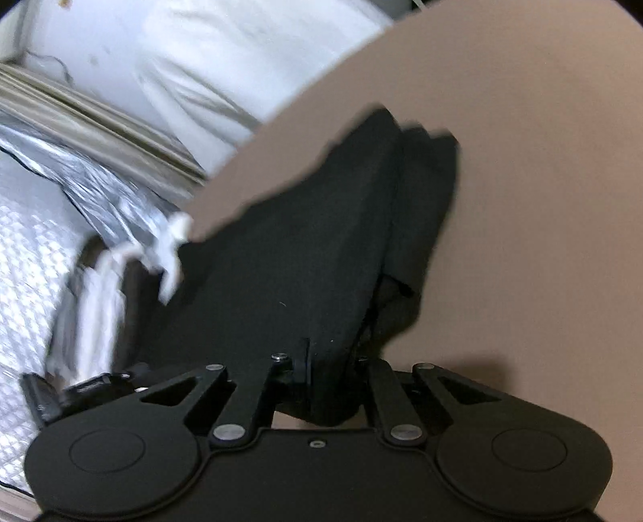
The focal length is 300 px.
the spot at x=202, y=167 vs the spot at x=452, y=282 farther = the spot at x=202, y=167
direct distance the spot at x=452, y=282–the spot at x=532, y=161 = 11 centimeters
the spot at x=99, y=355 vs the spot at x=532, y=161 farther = the spot at x=99, y=355
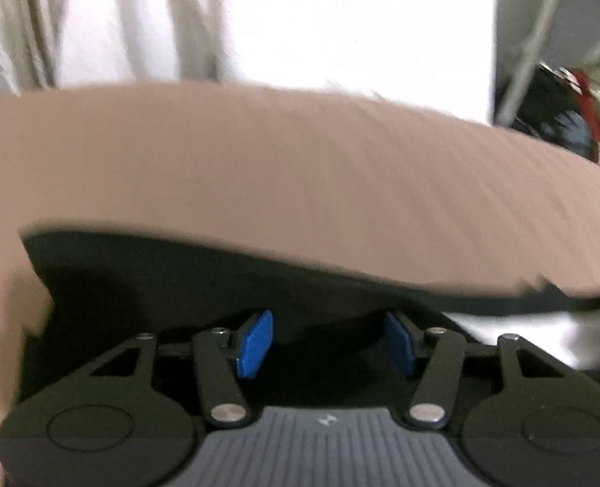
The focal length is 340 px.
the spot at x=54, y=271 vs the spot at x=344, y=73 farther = the spot at x=344, y=73
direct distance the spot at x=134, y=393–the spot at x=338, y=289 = 10 centimeters
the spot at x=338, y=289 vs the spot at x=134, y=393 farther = the spot at x=338, y=289
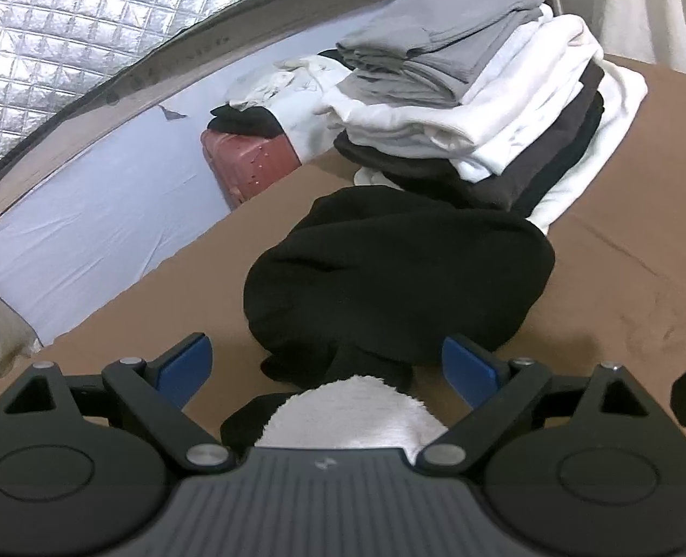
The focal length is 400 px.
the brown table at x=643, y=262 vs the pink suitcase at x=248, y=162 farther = the pink suitcase
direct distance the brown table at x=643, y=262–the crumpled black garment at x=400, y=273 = 27 centimeters
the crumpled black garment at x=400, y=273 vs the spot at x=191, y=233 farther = the spot at x=191, y=233
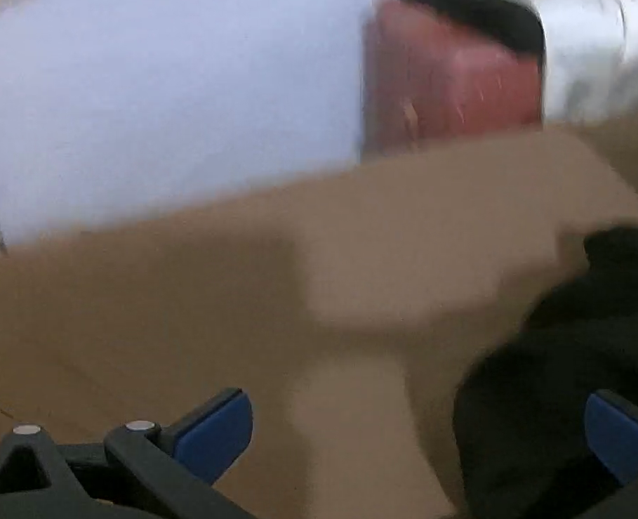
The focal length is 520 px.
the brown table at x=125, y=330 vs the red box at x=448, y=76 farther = the red box
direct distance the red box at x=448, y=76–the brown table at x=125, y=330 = 36 centimeters
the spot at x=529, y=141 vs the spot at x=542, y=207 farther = the spot at x=529, y=141
